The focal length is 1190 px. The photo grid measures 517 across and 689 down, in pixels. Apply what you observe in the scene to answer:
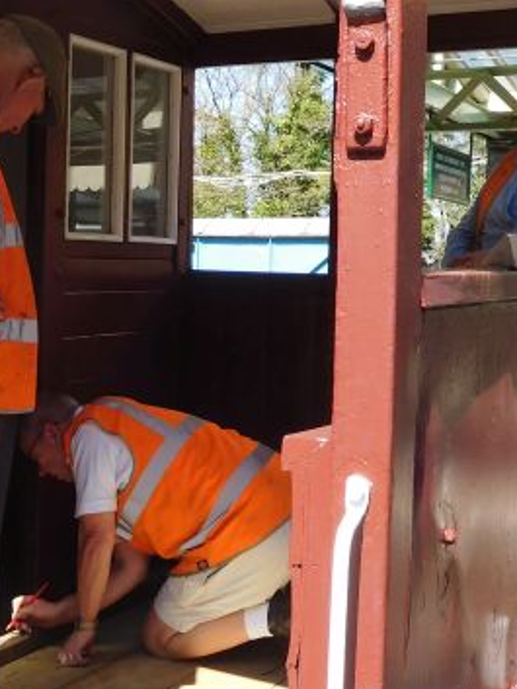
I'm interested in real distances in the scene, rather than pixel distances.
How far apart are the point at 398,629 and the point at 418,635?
0.13m

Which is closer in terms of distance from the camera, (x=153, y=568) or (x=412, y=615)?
(x=412, y=615)

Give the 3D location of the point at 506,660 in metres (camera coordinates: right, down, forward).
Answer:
(0.51, 0.65, 2.53)

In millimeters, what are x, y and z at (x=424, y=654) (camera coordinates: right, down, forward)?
(270, 510, 2009)

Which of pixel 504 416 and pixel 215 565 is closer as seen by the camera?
pixel 504 416

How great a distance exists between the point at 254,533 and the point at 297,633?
2.20m

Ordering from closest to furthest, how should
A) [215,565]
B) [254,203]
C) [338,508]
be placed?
[338,508] → [215,565] → [254,203]

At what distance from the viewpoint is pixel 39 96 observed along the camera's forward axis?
10.2 ft

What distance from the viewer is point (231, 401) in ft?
16.1

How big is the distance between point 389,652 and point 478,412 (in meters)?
0.57

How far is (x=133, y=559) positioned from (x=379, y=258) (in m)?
2.56

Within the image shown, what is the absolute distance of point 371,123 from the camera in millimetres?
1741

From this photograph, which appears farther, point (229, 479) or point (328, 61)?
point (328, 61)

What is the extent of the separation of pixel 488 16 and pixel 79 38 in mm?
1515

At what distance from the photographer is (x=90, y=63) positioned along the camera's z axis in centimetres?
440

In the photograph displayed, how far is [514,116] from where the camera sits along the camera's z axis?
12.6 metres

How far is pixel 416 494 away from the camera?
75.5 inches

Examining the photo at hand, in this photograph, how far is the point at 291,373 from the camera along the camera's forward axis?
188 inches

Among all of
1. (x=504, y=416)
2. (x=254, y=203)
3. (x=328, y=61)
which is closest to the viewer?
(x=504, y=416)

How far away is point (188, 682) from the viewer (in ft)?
12.4

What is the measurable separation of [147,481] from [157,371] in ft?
3.39

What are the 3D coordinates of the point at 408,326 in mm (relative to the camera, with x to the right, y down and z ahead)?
(222, -27, 1802)

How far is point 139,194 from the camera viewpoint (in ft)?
15.5
